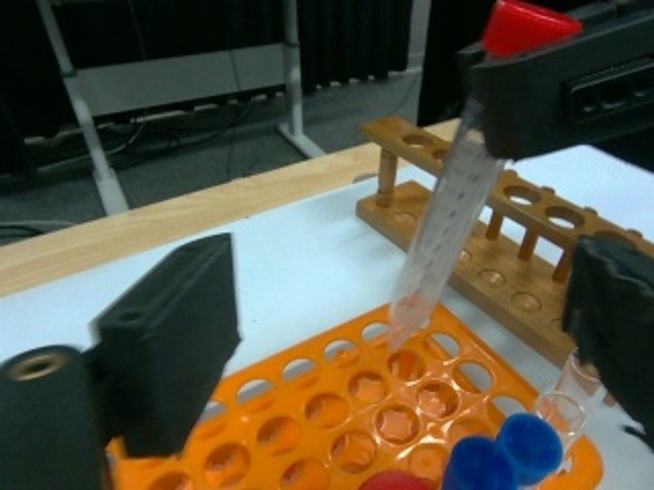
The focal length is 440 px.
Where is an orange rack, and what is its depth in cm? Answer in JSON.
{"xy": [342, 411], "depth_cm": 19.4}
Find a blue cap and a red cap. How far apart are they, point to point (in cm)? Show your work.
Blue cap: pixel (479, 450), depth: about 10.8 cm
Red cap: pixel (526, 25), depth: about 10.2 cm
Difference across the image: about 10.2 cm
Depth difference = 10.8 - 10.2 = 0.6 cm
Distance = sqrt(difference across the image^2 + depth difference^2) = sqrt(10.2^2 + 0.6^2) = 10.2 cm
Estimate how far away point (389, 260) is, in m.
0.346
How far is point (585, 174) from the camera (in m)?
0.465
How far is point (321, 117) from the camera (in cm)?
209.9
